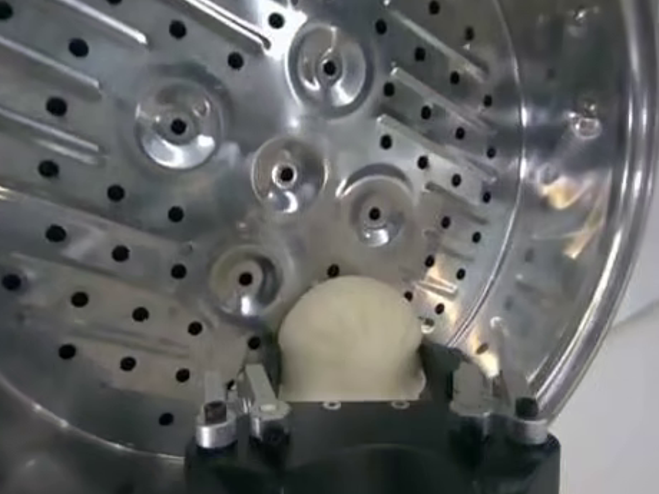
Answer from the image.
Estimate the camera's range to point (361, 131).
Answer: It's roughly 226 mm from the lens.
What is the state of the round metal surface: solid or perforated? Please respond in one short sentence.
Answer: The round metal surface is perforated.
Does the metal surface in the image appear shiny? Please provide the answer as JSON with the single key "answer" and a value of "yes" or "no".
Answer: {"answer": "yes"}
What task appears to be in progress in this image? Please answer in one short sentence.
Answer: The gripper appears to be handling a pale, rounded object over a round metal steamer tray.
